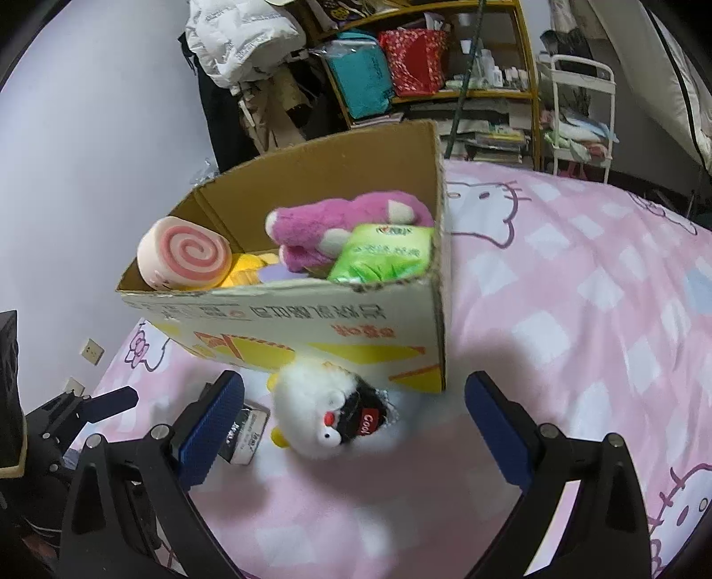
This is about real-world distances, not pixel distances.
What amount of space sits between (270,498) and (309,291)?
0.501ft

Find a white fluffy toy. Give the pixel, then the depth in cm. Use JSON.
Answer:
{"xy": [332, 412], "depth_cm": 13.6}

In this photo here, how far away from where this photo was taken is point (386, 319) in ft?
0.315

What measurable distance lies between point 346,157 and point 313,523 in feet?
0.836

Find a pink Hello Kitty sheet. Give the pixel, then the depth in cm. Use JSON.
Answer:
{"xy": [579, 311], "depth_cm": 15.1}

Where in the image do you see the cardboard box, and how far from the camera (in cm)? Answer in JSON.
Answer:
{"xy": [285, 320], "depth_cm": 11.1}

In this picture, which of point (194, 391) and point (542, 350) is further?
point (194, 391)

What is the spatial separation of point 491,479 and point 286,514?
0.417 ft

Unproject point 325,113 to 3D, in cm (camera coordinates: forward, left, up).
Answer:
(94.5, 12.0, 74.4)

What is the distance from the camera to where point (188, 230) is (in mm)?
190

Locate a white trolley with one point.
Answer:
(579, 111)

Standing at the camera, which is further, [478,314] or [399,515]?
[478,314]

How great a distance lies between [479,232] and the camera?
233 millimetres

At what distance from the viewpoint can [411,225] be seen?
164 millimetres

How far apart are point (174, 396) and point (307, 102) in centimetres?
108.9

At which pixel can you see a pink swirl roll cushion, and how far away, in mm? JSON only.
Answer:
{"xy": [185, 251], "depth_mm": 185}

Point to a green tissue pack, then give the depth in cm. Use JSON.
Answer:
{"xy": [383, 258], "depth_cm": 13.4}

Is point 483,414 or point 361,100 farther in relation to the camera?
point 361,100

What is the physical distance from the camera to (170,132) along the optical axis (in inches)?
31.70

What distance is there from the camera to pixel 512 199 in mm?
246

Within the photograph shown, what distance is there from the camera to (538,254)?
195 mm

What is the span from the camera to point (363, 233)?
154 mm

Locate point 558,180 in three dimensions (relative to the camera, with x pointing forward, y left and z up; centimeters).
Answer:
(26.0, -26.4, 15.0)
